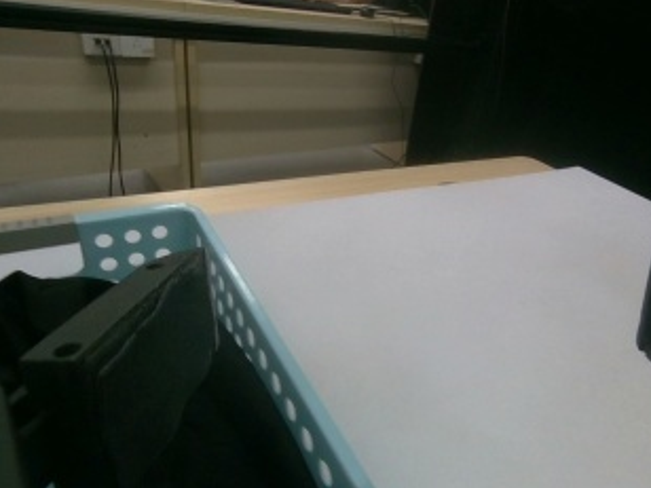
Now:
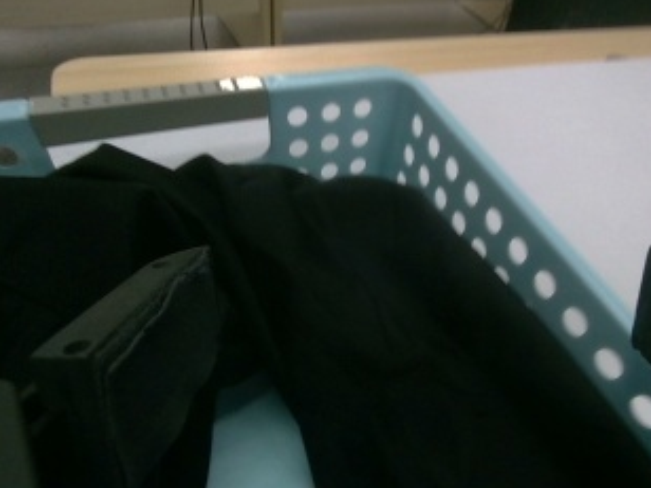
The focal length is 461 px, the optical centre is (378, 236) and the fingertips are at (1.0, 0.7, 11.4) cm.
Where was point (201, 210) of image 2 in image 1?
out of view
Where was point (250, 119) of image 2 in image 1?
[63, 244]
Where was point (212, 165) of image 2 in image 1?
[21, 278]
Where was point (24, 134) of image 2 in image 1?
out of view
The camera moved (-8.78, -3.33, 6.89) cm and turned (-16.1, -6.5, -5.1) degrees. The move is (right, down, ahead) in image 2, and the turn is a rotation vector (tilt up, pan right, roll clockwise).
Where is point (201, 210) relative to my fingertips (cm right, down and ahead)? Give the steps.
Same point in image 1: out of view, so can't triangulate
Depth ≈ 15.6 cm
Right of the camera = (x - centre x) * depth / focal length = (201 - 378) * 15.6 / 461 = -6.0 cm
Down from the camera = (y - centre y) * depth / focal length = (210 - 236) * 15.6 / 461 = -0.9 cm
Offset = (right, down, depth) - fingertips = (-6.0, -0.9, 15.6) - (1.0, 0.7, 11.4) = (-7.0, -1.6, 4.2) cm
Between the fingers? no
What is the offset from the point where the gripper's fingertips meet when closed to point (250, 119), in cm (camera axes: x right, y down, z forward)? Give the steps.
Same point in image 1: (63, 244)
Lens distortion: small
Corrected for the turn = (63, 244) rotated by (16.1, 6.5, 5.1) degrees = (130, 90)
Shift in x = 130 - 250 = -120 px
Pixels from centre = 130 - 378 = -248 px
Depth = (focal length * move right - pixels from centre * move ahead) / shift = (461 * (-8.78) - (-248) * 6.89) / (-120) = (-4047.58 - (-1708.72)) / (-120) = -2338.86 / (-120) = 19.5 cm
Right of the camera = (x - centre x) * depth / focal length = (250 - 378) * 19.5 / 461 = -5.4 cm
Down from the camera = (y - centre y) * depth / focal length = (119 - 236) * 19.5 / 461 = -4.9 cm
Offset = (right, down, depth) - fingertips = (-5.4, -4.9, 19.5) - (1.0, 0.7, 11.4) = (-6.4, -5.6, 8.1) cm
Between the fingers? no
